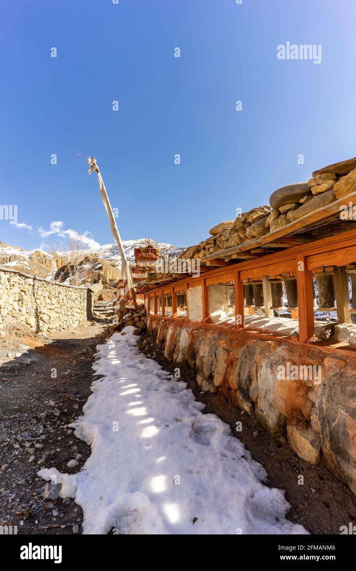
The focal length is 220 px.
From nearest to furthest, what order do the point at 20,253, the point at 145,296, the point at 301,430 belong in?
the point at 301,430
the point at 145,296
the point at 20,253

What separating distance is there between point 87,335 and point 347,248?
13348 mm

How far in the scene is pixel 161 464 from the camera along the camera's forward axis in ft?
9.94

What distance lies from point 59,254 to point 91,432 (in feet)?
159

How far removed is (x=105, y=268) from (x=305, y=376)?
109 ft

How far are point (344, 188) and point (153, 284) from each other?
25.8 ft

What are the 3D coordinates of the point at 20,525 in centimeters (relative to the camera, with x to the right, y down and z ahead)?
(-161, 245, 219)

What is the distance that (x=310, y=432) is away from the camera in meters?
2.71

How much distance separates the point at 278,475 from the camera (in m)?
2.79

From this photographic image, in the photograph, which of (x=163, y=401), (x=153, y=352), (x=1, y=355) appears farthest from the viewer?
(x=153, y=352)

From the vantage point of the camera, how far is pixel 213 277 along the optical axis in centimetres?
557

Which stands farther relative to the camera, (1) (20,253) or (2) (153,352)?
(1) (20,253)

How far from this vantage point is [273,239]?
109 inches

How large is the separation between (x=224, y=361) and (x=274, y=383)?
1317 mm

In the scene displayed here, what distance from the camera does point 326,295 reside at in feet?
15.3

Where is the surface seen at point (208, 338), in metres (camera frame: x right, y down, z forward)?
(0.74, 1.32, 5.30)

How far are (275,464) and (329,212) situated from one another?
128 inches

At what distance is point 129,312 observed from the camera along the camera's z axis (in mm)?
14782

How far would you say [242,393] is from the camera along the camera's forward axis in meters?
3.90

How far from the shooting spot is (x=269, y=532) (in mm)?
2233

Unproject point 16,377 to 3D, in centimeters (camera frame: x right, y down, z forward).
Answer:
(-418, 238, 556)

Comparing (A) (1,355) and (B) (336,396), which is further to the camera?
(A) (1,355)

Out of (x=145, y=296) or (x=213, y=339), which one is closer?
(x=213, y=339)
